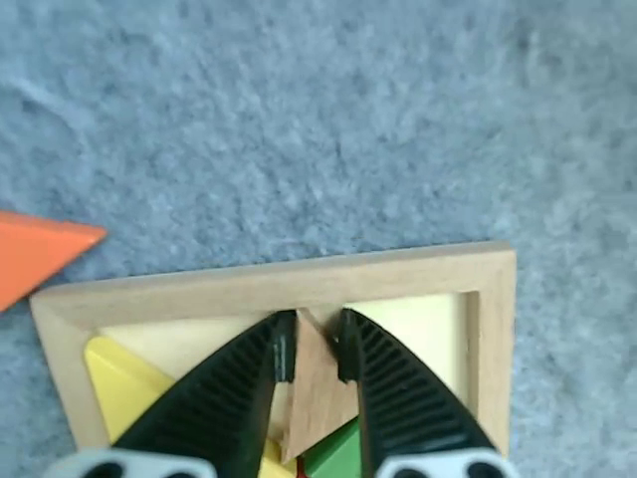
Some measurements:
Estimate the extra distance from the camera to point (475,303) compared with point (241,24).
About 0.021 m

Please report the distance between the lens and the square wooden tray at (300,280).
About 0.115 m

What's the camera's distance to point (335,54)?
About 0.105 m

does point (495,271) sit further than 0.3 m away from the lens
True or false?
False

